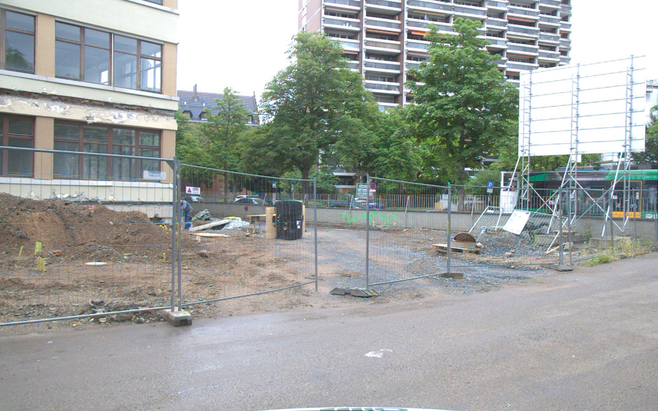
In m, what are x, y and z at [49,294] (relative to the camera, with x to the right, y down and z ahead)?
(-4.35, 1.34, 8.45)

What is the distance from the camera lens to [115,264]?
41.1 ft

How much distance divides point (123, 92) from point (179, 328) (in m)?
22.0

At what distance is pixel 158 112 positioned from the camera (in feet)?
90.6

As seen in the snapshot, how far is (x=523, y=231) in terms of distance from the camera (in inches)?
831

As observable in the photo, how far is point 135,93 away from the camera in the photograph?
26629 millimetres

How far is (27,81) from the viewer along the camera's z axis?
23.3 meters

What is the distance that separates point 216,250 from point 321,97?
23.8 meters

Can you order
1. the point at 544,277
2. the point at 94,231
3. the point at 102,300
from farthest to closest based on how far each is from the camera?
1. the point at 94,231
2. the point at 544,277
3. the point at 102,300

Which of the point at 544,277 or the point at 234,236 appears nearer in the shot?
the point at 544,277

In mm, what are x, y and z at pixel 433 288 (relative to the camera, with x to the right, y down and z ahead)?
(1907, 1591, 10642)

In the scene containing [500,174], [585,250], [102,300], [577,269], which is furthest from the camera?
[500,174]

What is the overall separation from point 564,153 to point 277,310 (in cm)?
1836

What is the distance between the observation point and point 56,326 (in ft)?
22.4

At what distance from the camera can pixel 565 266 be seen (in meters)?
13.8

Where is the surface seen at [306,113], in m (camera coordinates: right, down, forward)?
(-1.99, -6.13, 40.28)

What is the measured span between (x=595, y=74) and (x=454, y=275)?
544 inches

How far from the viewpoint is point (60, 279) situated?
10138 mm

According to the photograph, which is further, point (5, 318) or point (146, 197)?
point (146, 197)

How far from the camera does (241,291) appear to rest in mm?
9543

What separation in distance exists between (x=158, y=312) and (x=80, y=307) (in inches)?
43.1

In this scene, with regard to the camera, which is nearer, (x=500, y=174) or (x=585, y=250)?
(x=585, y=250)

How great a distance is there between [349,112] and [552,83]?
792 inches
